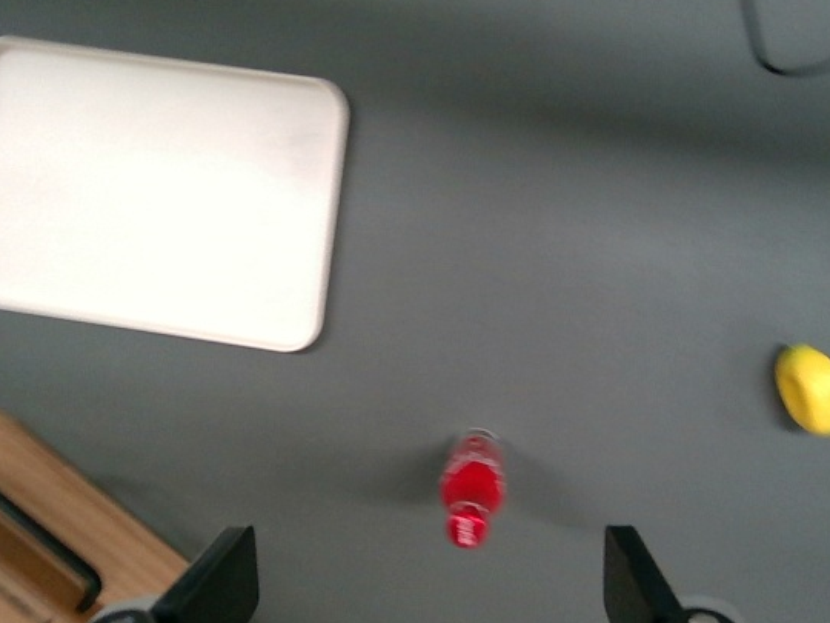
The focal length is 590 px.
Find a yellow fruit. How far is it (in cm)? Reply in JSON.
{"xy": [810, 380], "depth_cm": 53.6}
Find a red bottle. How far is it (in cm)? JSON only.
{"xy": [472, 483], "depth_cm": 47.3}
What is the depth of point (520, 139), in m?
0.577
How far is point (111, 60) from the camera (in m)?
0.588
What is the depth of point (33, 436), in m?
0.637
